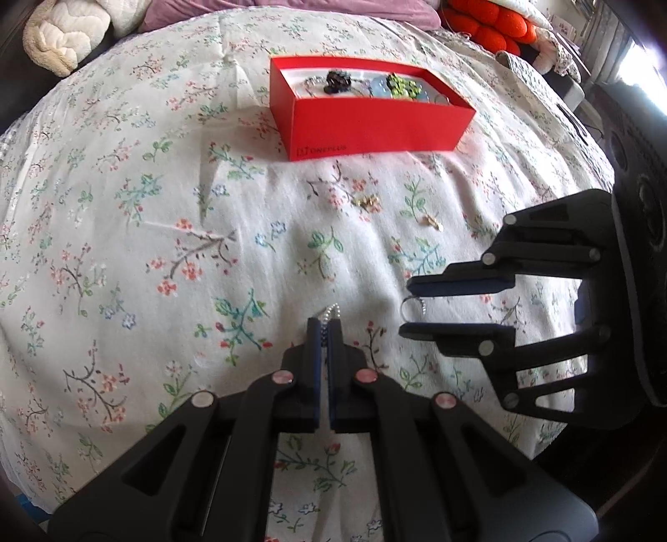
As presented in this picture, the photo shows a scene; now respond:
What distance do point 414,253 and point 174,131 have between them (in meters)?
0.23

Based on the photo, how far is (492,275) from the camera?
0.11 m

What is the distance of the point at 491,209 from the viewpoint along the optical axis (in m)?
0.19

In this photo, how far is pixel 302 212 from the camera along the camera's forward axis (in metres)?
0.16

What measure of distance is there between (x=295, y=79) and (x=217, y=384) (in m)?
0.23

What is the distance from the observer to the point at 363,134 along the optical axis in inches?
7.17

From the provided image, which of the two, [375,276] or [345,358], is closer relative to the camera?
[345,358]

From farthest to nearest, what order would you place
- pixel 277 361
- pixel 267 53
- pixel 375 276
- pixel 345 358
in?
pixel 267 53, pixel 375 276, pixel 277 361, pixel 345 358

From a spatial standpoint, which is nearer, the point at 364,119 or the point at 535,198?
the point at 364,119

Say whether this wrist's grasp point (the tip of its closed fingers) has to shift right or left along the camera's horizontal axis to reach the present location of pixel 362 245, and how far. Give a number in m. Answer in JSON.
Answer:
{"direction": "right", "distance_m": 0.025}

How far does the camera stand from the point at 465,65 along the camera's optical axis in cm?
34.2

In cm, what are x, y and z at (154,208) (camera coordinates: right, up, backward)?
(-11.7, 3.7, -14.8)

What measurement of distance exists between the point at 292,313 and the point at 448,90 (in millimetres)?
265

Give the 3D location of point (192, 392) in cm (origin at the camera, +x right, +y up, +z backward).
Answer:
(-6.5, -6.5, -10.5)

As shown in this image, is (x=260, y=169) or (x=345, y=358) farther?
(x=260, y=169)

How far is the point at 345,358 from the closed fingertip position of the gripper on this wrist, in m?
0.04

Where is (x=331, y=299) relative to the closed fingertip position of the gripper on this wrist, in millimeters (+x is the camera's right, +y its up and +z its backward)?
(5, 14, -11)

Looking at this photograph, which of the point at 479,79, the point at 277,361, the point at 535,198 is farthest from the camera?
the point at 479,79

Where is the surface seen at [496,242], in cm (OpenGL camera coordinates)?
(9.4, 1.1, -11.5)

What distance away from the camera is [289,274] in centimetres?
14.5

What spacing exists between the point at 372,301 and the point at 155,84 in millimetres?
350

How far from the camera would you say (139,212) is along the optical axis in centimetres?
14.6

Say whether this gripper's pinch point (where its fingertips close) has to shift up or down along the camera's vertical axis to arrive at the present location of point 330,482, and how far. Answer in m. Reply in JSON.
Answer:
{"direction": "down", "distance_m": 0.077}

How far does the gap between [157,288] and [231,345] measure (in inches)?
2.20

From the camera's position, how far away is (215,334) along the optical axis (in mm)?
124

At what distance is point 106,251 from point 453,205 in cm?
26.9

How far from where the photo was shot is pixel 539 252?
92 mm
